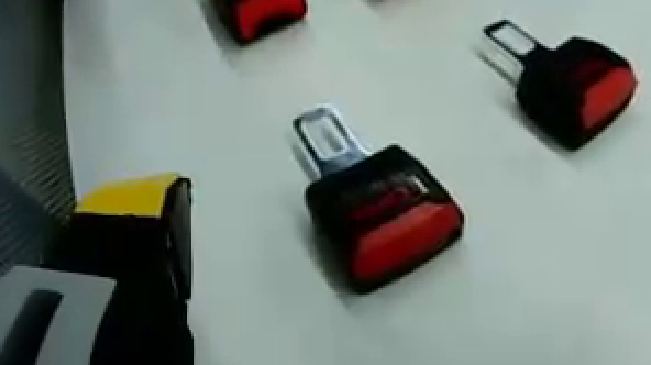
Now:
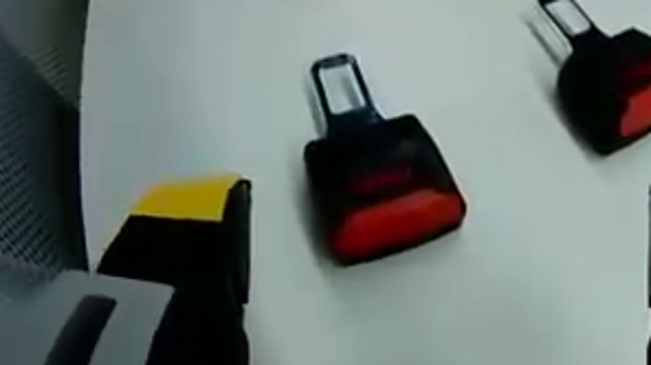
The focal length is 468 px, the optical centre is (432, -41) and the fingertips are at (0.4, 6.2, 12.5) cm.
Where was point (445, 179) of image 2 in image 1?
[439, 192]
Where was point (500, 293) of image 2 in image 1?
[511, 287]
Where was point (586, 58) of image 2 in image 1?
[537, 72]
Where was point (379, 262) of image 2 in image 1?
[395, 284]
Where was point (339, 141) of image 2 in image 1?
[334, 181]
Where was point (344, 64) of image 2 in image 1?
[322, 116]
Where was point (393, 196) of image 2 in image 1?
[394, 216]
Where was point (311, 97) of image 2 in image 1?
[298, 149]
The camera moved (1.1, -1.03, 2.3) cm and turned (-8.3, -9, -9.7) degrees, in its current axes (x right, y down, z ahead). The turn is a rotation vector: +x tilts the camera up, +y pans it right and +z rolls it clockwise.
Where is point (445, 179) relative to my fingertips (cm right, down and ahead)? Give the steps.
In image 1: (439, 192)
Lens distortion: too large to triangulate
Depth ≈ 14.9 cm
Right of the camera ≈ 0.5 cm
Down from the camera ≈ 7.6 cm
From the fingertips = (right, down, depth) - fingertips = (0.5, 7.6, 14.9) - (0.4, 6.2, 12.5) = (0.1, 1.4, 2.4) cm
Would the fingertips close on that exact spot? no
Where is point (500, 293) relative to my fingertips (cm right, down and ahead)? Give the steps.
In image 1: (511, 287)
Lens distortion: large, but it has little effect on this depth
Without the rotation = (511, 287) rotated by (8.3, 9, 9.7) degrees = (530, 216)
Shift in y = 216 - 293 = -77 px
Pixels from centre = 216 - (-41) = 257 px
Depth = (focal length × move down - pixels from centre × move ahead) / shift = (468 × (-1.03) - 257 × 2.3) / (-77) = (-482.04 - 591.1) / (-77) = -1073.14 / (-77) = 13.9 cm
Right of the camera ≈ 2.5 cm
Down from the camera ≈ 12.3 cm
From the fingertips = (right, down, depth) - fingertips = (2.5, 12.3, 13.9) - (0.4, 6.2, 12.5) = (2.1, 6.1, 1.4) cm
Would the fingertips close on that exact spot? no
